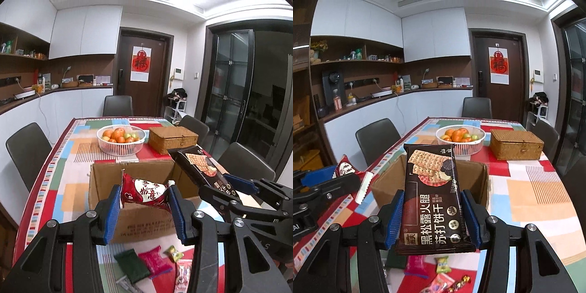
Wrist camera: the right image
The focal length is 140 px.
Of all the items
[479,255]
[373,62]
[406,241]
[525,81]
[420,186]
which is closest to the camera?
[406,241]

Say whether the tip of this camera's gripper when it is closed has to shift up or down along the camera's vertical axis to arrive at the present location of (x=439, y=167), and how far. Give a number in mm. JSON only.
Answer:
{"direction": "up", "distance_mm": 25}

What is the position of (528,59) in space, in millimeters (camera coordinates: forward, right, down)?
(1605, 1470, -1447)

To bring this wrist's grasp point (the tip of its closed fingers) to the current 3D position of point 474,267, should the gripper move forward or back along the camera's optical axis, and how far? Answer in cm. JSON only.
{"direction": "forward", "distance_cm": 8.4}

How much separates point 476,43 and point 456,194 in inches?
103.53

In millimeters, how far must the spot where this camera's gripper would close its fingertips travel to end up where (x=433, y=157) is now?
35

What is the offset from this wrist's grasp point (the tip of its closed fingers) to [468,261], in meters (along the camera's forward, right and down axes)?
(0.101, 0.073, 0.209)

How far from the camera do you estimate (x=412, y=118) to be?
82.00 inches

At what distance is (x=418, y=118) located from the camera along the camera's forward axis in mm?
2261

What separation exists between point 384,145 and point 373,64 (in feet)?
4.448

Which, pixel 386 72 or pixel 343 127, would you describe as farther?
pixel 386 72

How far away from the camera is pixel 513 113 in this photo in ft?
7.419

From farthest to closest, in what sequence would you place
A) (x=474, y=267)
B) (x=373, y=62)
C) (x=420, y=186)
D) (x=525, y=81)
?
(x=525, y=81) > (x=373, y=62) > (x=474, y=267) > (x=420, y=186)

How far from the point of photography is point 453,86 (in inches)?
81.61

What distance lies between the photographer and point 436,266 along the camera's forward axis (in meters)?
0.220

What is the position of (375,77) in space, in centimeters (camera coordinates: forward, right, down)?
(171.9, -92.5, -104.3)

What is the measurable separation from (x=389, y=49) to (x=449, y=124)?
5.436ft

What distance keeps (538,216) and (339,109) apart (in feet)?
4.522

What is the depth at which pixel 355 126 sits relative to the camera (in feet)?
3.402

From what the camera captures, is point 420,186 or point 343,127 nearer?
point 420,186

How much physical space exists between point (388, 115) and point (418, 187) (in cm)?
154.2

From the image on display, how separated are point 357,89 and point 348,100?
27.1 centimetres

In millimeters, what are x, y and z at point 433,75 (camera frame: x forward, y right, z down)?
(2151, -97, -1208)

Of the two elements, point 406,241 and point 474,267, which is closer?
point 406,241

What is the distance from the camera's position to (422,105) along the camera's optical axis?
2.151 meters

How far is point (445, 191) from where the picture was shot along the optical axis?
11.0cm

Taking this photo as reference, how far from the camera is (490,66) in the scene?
201.0 cm
